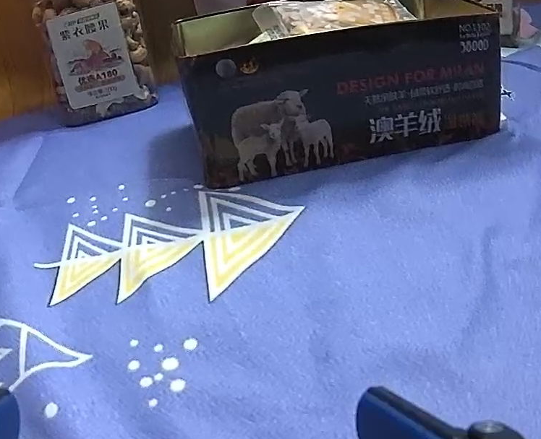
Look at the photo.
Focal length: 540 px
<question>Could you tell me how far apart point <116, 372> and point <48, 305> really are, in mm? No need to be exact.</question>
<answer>65</answer>
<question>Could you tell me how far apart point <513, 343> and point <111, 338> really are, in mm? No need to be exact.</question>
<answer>177</answer>
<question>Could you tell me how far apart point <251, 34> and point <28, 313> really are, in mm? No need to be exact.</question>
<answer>265</answer>
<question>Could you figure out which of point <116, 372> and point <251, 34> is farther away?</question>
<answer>point <251, 34></answer>
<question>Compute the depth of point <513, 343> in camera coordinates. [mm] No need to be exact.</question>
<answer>204</answer>
